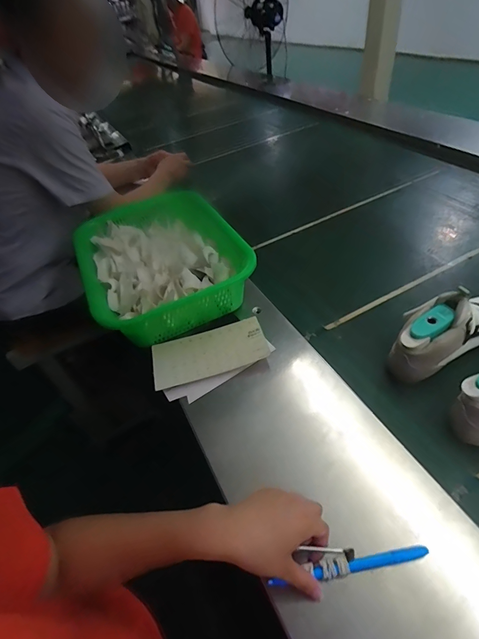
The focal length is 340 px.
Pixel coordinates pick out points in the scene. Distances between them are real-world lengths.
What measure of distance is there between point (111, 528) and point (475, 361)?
554 millimetres

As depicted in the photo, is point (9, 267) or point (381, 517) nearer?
point (381, 517)

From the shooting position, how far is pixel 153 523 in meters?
0.358

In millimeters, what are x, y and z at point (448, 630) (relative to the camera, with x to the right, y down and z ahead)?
(199, 297, 327)

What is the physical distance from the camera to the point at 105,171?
39.68 inches

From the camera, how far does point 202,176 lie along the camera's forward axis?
1187mm

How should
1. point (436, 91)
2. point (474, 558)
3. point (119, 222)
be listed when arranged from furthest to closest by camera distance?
point (436, 91), point (119, 222), point (474, 558)

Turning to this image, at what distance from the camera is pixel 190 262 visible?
2.420 ft

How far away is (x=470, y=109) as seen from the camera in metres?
1.844

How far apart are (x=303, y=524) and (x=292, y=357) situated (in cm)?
26.0

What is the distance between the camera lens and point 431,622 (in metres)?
0.333

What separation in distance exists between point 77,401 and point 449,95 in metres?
2.322

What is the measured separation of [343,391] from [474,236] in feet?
1.736

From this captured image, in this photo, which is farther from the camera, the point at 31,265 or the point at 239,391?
the point at 31,265

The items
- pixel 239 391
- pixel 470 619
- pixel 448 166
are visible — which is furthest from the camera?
pixel 448 166

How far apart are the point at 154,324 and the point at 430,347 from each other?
0.422m

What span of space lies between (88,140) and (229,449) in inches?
44.00

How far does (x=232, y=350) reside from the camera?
58.1 cm

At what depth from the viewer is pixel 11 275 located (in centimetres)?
87.2

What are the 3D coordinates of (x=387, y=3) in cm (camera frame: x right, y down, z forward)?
(58.5, -124.5, 135.1)

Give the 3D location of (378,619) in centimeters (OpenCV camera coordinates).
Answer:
(13.8, 29.9, 34.1)

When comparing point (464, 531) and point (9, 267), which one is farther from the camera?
point (9, 267)

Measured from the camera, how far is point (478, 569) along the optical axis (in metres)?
0.354
